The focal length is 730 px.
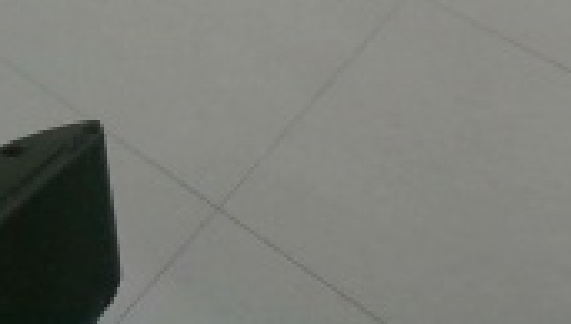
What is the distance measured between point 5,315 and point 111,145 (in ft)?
0.48

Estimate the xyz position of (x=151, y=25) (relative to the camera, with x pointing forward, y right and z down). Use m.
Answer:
(0.238, -0.041, -0.044)

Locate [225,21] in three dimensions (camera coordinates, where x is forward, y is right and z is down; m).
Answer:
(0.234, -0.018, -0.045)

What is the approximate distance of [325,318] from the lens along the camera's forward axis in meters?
0.18

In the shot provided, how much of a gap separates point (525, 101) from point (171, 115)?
104 mm

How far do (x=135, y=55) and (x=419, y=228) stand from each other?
0.10 metres

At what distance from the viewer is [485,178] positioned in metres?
0.19

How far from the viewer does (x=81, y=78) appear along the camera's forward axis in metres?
0.23

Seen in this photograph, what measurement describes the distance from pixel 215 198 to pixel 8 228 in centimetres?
13.1

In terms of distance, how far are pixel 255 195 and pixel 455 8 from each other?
0.09m

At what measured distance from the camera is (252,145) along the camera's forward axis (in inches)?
8.30

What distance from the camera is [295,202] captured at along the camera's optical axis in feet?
0.66

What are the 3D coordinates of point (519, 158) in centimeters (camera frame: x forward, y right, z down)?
(19.5, 6.5, -0.1)

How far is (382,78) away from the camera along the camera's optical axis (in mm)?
215

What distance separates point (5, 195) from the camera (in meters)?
0.08

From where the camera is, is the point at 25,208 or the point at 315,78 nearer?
the point at 25,208

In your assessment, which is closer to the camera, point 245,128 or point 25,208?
point 25,208

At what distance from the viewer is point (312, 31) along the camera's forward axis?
0.23 metres

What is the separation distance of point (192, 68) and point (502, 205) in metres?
0.10

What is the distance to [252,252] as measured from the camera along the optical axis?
0.643 ft
